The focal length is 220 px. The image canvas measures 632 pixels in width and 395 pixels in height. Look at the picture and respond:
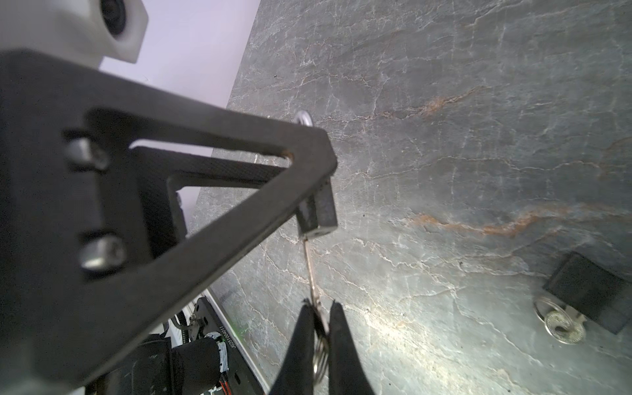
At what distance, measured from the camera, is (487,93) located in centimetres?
18.3

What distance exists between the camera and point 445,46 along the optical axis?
211mm

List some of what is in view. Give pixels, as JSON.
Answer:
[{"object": "key ring", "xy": [319, 355]}]

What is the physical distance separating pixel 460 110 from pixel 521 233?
0.104m

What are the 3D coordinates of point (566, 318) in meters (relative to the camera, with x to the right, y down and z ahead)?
(0.149, 0.073, 0.133)

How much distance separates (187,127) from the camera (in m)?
0.060

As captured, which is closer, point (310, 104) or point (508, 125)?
point (508, 125)

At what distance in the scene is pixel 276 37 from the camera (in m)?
0.399

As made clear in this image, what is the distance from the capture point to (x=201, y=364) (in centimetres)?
29.0

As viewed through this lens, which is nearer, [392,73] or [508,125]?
[508,125]

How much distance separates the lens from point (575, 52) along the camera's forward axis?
15.5 centimetres

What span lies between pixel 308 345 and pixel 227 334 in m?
0.341

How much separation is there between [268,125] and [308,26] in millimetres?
350

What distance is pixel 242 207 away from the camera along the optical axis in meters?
0.062

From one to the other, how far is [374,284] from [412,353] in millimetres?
57

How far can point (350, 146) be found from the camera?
0.259m

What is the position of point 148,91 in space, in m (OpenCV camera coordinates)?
(-0.045, -0.024, 0.058)

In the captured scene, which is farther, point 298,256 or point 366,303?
point 298,256
